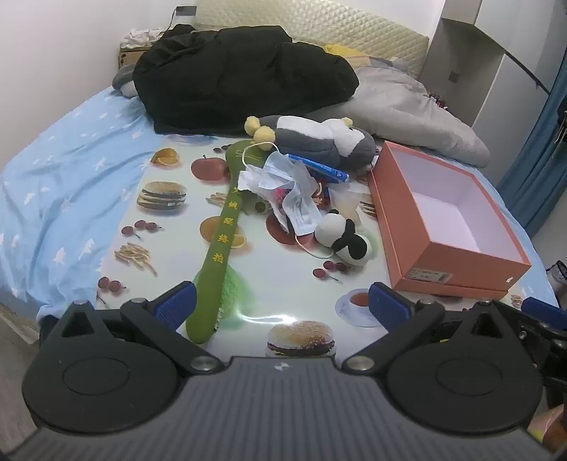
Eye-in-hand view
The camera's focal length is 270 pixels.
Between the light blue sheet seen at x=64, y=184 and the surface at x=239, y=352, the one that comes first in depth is the surface at x=239, y=352.
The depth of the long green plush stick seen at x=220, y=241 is 38.8 centimeters.
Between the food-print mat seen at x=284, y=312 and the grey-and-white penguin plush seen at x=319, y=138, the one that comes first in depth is the food-print mat.
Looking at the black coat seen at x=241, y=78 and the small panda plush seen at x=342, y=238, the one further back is the black coat.
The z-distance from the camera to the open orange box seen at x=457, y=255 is 35.1 centimeters.
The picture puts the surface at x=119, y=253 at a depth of 35.6 centimeters.
